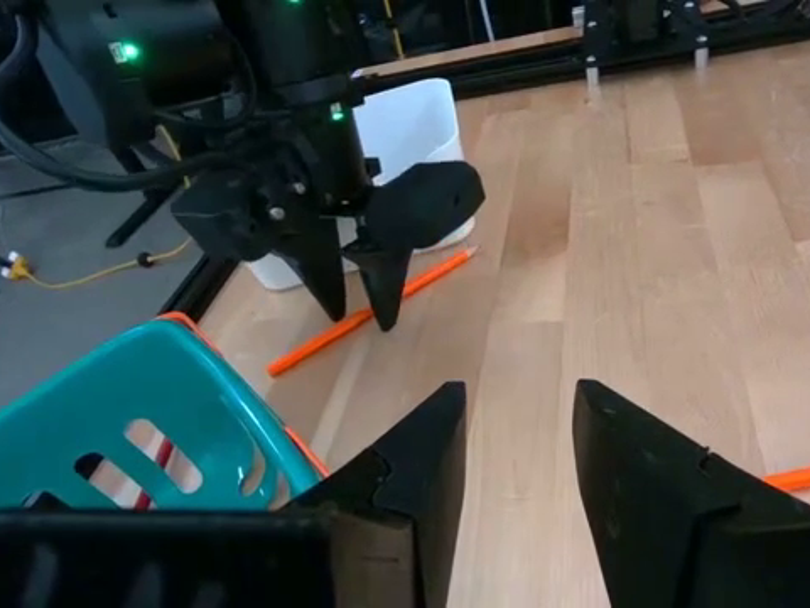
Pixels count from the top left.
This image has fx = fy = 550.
Which is it for the teal basket near [154, 379] to reach the white bin near [405, 117]: farther from the camera, or closer to it?
(A) farther
(B) closer
=> (A) farther
Hey, if I want the gripper to line up with the white bin near [405, 117], should it head down or up in the picture?
(A) up
(B) down
=> (A) up
Straight-line from the fingertips, is the orange pencil near [454, 262] at most 0.1 m away?
(A) Yes
(B) No
=> (B) No
As seen in the frame, on which horizontal side of the white bin near [405, 117] are the fingertips?
(A) left
(B) right
=> (B) right
In the photo, do the fingertips sit to the right or to the left of the teal basket near [154, 379]?
(A) right
(B) left
=> (A) right
Looking at the frame, which way is the orange pencil near [454, 262] from the teal basket near [154, 379], up or down?
(A) up
(B) down
=> (A) up
